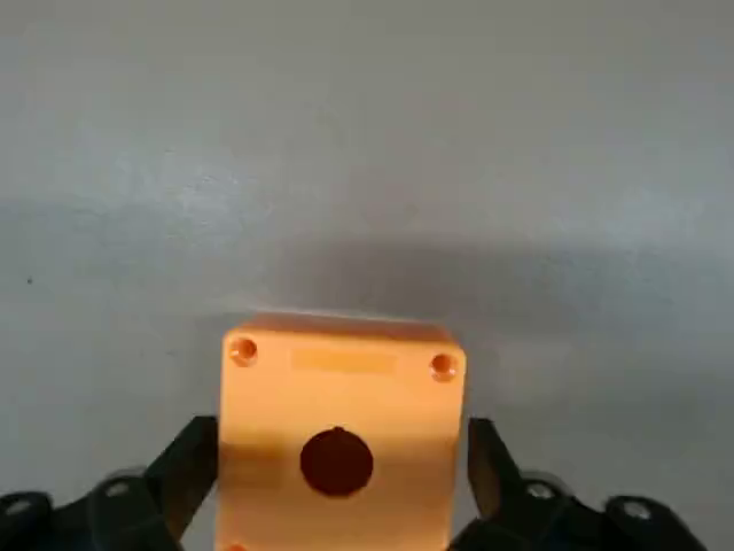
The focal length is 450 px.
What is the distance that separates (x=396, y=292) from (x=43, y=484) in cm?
15.0

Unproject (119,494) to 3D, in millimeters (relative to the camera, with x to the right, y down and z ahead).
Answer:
(-54, 46, 96)

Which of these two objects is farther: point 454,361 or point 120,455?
point 120,455

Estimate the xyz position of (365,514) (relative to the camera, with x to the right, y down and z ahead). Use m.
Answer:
(-0.001, 0.069, 0.131)

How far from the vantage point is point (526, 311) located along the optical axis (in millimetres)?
158

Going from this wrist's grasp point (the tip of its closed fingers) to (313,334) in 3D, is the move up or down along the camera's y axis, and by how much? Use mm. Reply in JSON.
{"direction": "up", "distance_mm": 35}

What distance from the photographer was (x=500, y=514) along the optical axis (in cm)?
8.8

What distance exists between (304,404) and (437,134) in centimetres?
9.9

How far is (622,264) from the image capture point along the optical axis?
0.157m

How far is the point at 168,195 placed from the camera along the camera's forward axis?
0.156 m

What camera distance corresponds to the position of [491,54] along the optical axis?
151 millimetres

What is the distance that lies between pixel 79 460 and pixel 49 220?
0.089 meters

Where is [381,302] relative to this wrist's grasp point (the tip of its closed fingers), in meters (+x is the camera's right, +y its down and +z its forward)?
(0.013, -0.043, 0.002)

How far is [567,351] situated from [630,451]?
1.77 inches

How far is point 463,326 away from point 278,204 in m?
0.078

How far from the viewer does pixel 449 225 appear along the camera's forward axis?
15.6 centimetres

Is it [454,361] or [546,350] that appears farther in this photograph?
[546,350]

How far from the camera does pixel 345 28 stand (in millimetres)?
151

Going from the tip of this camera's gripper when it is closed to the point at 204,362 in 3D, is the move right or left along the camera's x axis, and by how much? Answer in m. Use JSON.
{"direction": "left", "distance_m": 0.051}

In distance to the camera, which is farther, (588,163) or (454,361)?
(588,163)

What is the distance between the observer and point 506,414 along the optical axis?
0.529ft

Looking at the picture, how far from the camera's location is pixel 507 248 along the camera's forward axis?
0.513ft

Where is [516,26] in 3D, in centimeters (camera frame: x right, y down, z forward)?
(5.0, -8.7, 15.0)

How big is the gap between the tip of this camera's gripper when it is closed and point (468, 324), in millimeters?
56

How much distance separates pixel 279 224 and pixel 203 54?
0.208ft
